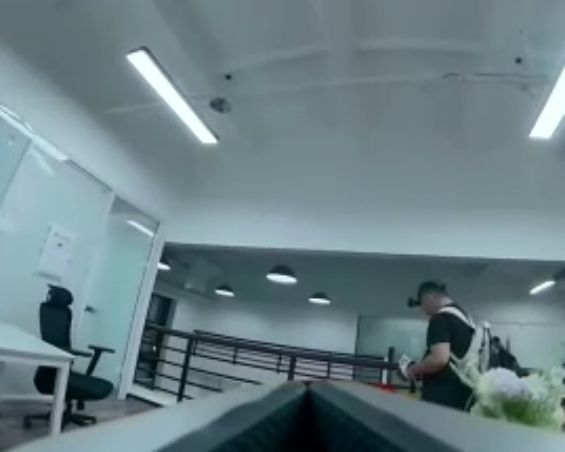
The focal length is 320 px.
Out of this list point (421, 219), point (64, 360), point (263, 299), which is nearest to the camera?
point (64, 360)

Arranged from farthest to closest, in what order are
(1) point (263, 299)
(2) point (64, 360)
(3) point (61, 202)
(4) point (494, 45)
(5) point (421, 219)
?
(1) point (263, 299) → (5) point (421, 219) → (3) point (61, 202) → (4) point (494, 45) → (2) point (64, 360)

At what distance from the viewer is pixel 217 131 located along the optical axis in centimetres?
396.1

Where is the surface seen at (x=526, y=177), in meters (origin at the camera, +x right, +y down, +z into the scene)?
(2.785, -0.569, 3.032)

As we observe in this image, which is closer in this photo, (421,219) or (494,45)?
(494,45)

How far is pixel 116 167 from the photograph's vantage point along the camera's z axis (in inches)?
133.18

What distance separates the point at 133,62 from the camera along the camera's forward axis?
2.12 meters

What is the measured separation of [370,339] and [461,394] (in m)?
3.82

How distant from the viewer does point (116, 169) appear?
338.2 cm

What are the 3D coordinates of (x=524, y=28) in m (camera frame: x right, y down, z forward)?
(2.054, -1.731, 2.035)

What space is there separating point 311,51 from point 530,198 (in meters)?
2.85

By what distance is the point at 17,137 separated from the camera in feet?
7.48

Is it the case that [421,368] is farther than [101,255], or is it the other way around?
[101,255]

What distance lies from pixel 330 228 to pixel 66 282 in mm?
2821

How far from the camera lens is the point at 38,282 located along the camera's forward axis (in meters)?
2.50

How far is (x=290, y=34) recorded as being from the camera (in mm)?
2726

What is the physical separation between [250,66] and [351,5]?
122.5cm

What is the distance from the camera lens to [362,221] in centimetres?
343.2

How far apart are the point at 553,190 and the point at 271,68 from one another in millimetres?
3430

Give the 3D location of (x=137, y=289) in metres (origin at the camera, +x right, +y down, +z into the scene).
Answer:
(-1.830, 0.788, 3.787)

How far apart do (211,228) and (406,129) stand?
2733 millimetres

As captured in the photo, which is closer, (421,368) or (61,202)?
(421,368)

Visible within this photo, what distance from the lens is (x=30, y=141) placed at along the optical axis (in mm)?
2399
